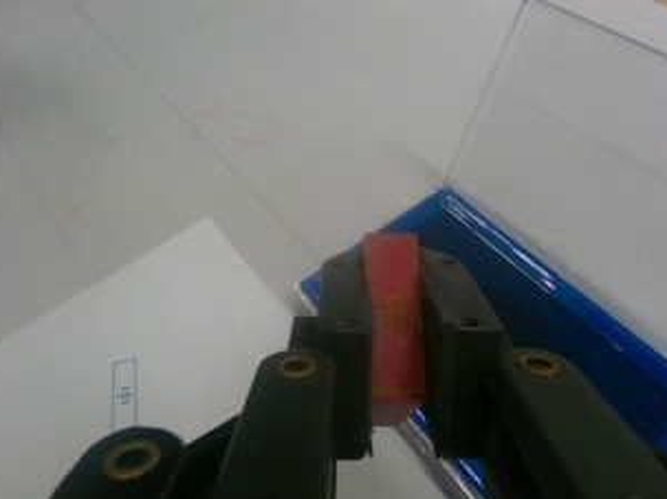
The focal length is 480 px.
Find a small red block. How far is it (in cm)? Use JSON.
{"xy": [392, 319], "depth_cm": 9.2}
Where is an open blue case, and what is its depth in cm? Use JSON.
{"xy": [584, 319], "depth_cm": 17.9}
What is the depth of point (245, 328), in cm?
20.5
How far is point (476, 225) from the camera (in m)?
0.206
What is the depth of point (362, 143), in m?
0.266
